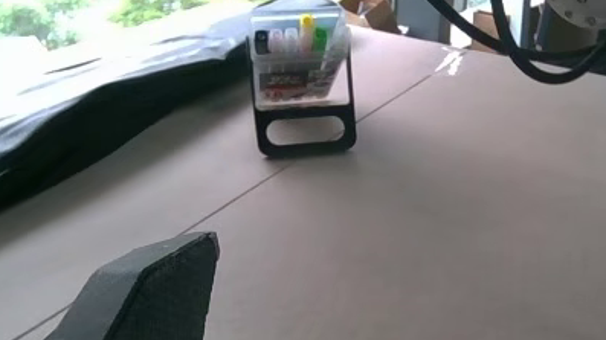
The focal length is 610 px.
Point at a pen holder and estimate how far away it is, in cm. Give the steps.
Position in the image: (296, 69)
Opposite edges: (297, 12), (306, 153)
Size in pixels = √((306 − 297)² + (153 − 12)²) = 141 px
Real size ≈ 10.5 cm
Depth = focal length × real size ÷ size in pixels = 610 × 10.5 ÷ 141 = 45.4 cm
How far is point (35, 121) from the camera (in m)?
0.41
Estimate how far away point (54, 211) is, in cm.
40.2
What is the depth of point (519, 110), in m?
0.53
